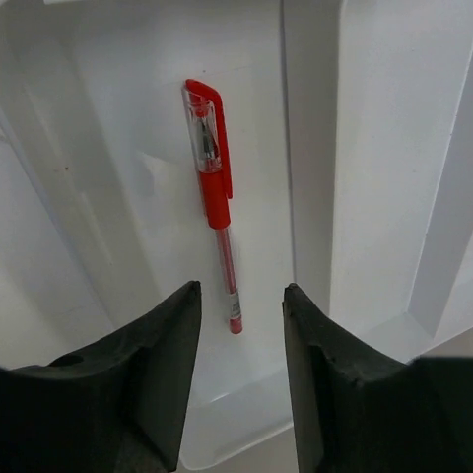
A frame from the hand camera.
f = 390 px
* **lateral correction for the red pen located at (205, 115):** Left
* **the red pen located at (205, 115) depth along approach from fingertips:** 5.0 cm
